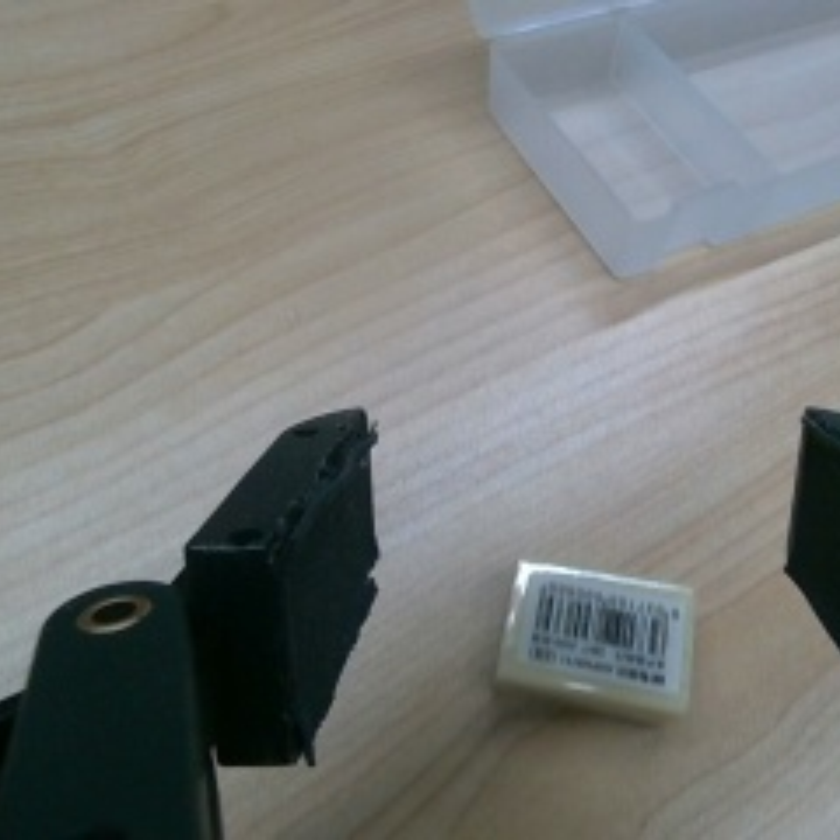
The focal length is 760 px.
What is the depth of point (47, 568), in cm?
13.6
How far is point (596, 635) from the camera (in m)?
0.128
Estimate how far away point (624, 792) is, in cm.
12.7
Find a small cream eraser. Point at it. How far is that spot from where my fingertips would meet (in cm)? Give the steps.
Where the fingertips would meet: pixel (576, 471), depth ≈ 11.4 cm
Small cream eraser: pixel (596, 642), depth ≈ 12.7 cm
Ahead = object depth - fingertip depth = 12.7 - 11.4 = 1.3 cm
Right of the fingertips ≈ 0.5 cm
Down from the fingertips ≈ 3.0 cm
Distance = sqrt(ahead^2 + right^2 + down^2) = sqrt(1.3^2 + 0.5^2 + 3.0^2) = 3.3 cm
